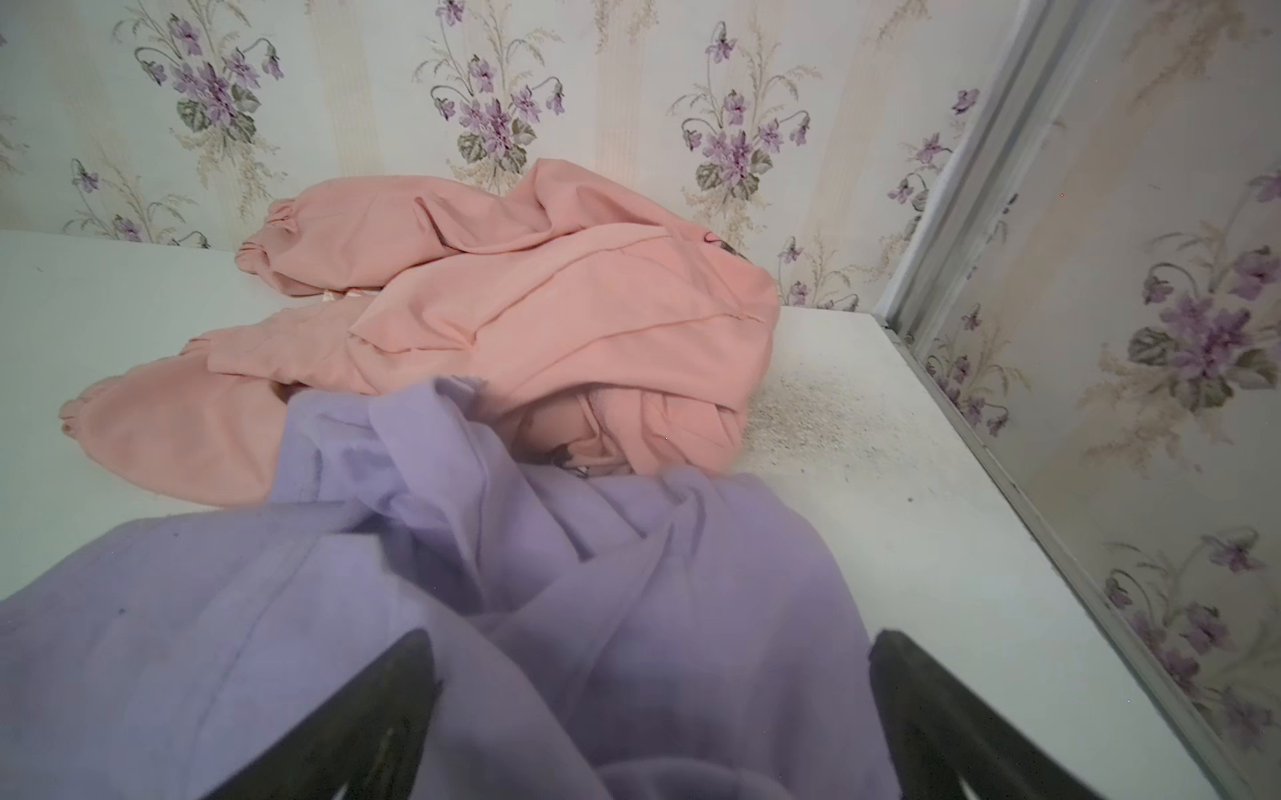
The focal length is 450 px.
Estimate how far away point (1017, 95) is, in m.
0.36
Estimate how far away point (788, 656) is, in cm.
15.0
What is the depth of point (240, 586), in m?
0.14
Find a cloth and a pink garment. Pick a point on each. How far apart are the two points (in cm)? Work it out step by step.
Cloth: at (638, 615), depth ≈ 14.2 cm
Pink garment: at (554, 290), depth ≈ 25.9 cm
Offset in the image plane ≈ 13.2 cm
Depth offset = 25.9 − 14.2 = 11.7 cm
Straight-line distance = √(offset in the image plane² + depth offset²) = √(13.2² + 11.7²) = 17.6 cm
